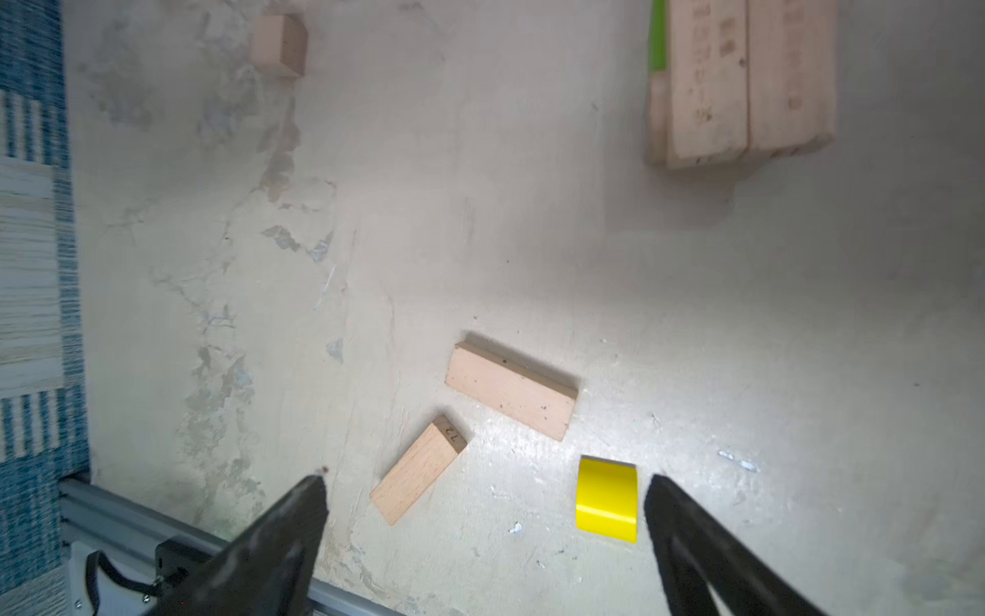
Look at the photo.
The fingertips would draw level with the loose plank at (511, 391) after a forward move of 3.6 inches.
The lateral shift required before the jaws line up with the loose plank at (511, 391) is 0.6 inches to the right.
